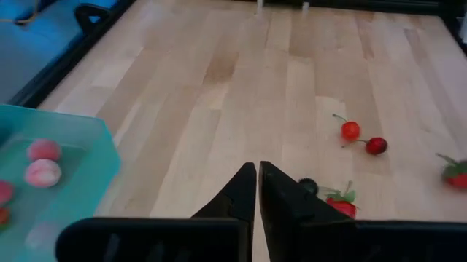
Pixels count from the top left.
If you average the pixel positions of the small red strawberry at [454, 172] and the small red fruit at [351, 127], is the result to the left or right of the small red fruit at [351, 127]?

Right

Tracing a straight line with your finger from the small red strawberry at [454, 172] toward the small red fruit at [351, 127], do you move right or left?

Left

